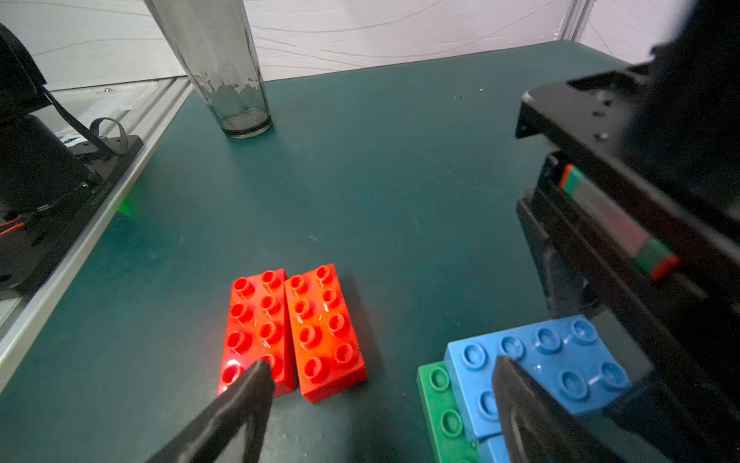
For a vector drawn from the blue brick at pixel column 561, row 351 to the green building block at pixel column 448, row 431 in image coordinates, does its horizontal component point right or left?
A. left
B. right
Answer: A.
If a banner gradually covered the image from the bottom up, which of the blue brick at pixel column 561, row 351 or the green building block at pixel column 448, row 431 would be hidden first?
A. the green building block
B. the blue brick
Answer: A.
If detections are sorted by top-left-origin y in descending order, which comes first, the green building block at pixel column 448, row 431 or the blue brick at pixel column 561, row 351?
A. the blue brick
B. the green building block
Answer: B.
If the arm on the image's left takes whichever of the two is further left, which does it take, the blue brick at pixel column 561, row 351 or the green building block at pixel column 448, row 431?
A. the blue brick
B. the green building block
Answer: B.
